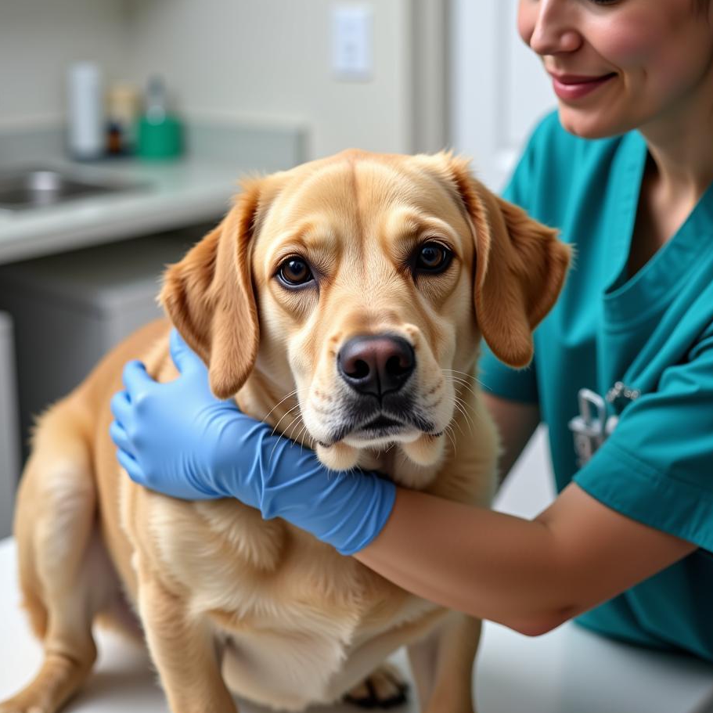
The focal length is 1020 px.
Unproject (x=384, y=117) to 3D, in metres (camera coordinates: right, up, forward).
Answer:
(0.07, 0.57, 2.45)

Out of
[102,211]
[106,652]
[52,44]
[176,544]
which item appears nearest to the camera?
[176,544]

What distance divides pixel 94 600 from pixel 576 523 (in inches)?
21.0

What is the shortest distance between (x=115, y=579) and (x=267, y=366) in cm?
37

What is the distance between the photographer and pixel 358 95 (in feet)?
8.17

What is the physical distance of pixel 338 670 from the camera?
36.5 inches

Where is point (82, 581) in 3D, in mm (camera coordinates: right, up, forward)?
(-295, -243, 1103)

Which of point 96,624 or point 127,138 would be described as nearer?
point 96,624

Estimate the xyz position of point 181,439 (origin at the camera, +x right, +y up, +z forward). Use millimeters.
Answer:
(-160, -76, 937)

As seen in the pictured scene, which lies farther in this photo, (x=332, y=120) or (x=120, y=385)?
(x=332, y=120)

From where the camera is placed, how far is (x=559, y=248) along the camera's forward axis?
100cm

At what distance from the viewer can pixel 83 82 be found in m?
2.75

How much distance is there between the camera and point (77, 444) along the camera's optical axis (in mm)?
1147

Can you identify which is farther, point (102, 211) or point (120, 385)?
point (102, 211)

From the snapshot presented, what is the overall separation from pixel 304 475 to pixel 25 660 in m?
0.44

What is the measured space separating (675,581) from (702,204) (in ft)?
1.31

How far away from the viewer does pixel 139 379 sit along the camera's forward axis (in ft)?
3.41

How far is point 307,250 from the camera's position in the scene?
90 centimetres

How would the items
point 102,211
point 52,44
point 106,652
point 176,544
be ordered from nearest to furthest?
1. point 176,544
2. point 106,652
3. point 102,211
4. point 52,44

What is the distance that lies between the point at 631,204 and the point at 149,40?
6.89 ft

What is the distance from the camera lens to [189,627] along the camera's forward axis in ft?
3.01

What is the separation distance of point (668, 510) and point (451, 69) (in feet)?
5.51

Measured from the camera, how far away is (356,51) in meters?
2.45
